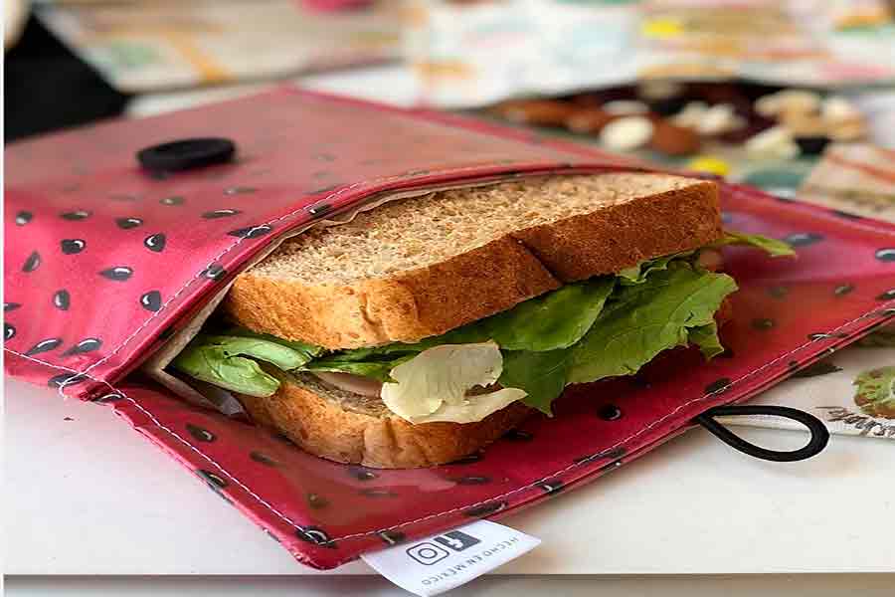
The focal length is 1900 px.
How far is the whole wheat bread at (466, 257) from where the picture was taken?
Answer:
Approximately 39.1 centimetres
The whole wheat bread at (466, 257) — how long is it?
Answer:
Approximately 10.8 centimetres
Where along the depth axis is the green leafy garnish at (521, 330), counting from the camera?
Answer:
Approximately 39.8 centimetres
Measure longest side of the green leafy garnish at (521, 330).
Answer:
Approximately 13.4 centimetres
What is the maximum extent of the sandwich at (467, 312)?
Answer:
Approximately 12.9 centimetres
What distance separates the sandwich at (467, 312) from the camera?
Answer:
Approximately 38.8 centimetres
